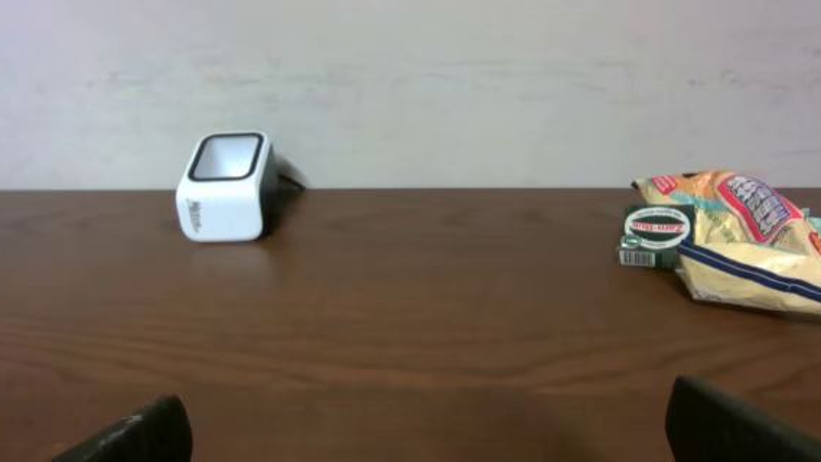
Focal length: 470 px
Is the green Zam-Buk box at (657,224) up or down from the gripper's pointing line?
down
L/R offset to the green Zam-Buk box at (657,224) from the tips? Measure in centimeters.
right 22.3cm
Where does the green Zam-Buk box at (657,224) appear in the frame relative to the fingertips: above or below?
above
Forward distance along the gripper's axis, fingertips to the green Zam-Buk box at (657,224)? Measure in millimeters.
341mm
